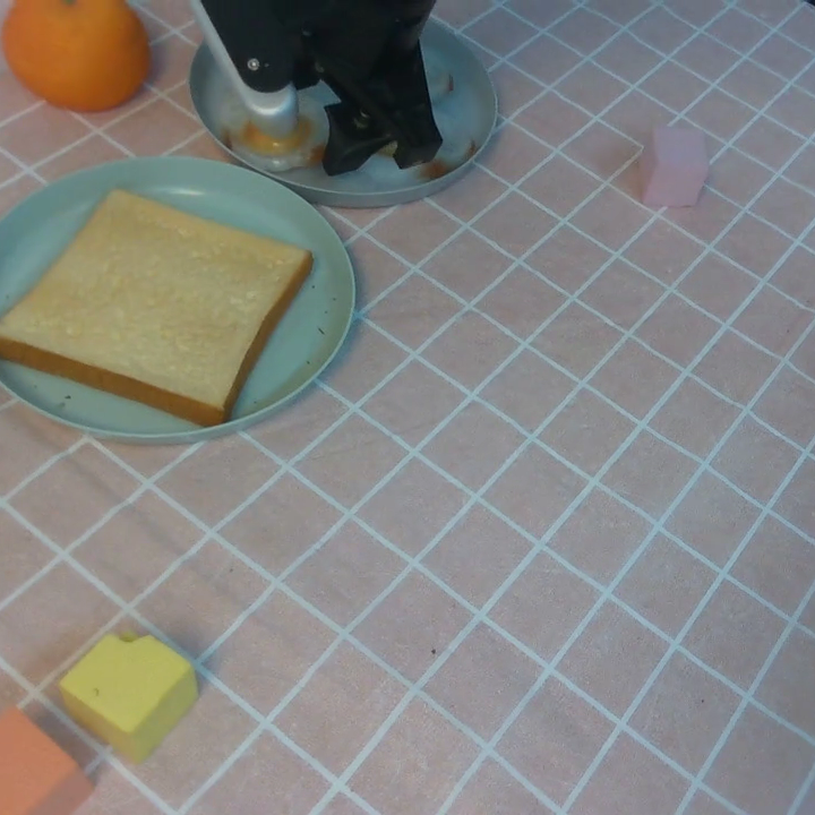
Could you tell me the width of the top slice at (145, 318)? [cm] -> roughly 11.5 cm
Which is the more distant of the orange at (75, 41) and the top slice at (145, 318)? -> That would be the orange.
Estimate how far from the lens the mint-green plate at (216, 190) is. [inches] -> It's 24.2 in away.
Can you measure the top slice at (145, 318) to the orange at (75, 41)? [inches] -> It comes to 8.0 in.
